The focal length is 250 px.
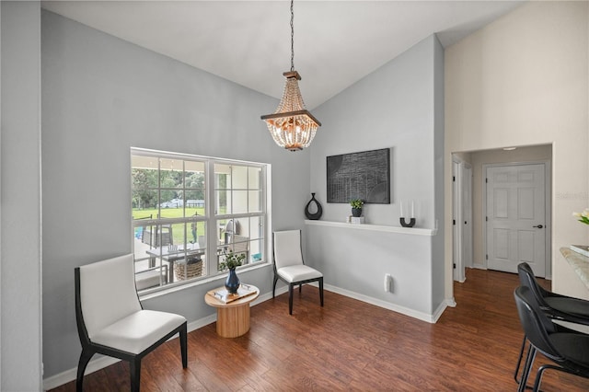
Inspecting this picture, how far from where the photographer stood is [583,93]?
2.61 meters

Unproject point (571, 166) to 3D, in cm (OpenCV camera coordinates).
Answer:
(292, -31, 267)

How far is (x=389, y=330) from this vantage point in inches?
112

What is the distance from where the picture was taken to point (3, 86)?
1.42 m

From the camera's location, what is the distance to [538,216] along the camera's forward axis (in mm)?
4457

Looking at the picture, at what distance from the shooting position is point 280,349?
2508 millimetres

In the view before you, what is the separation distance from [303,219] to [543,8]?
3882 mm

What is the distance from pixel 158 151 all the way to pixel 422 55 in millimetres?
3316

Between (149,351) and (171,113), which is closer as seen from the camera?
(149,351)

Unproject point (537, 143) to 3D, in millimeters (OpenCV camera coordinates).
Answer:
(2741, -598, 2871)

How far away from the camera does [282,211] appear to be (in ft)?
12.9

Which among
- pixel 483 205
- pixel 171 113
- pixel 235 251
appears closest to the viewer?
pixel 171 113

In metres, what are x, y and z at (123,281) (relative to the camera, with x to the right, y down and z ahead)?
(-1.50, 0.75, 2.22)

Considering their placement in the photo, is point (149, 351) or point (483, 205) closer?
point (149, 351)

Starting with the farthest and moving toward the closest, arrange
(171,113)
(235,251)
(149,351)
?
(235,251) → (171,113) → (149,351)

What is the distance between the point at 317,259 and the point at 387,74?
2.96 m

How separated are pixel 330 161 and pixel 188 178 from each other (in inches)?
85.6

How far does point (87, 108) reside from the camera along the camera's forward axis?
2176 mm

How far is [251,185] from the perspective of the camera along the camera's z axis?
368cm

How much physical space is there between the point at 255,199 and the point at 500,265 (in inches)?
190

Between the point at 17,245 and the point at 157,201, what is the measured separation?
1293 millimetres

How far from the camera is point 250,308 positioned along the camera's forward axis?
3.41 metres

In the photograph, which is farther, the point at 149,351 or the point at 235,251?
the point at 235,251
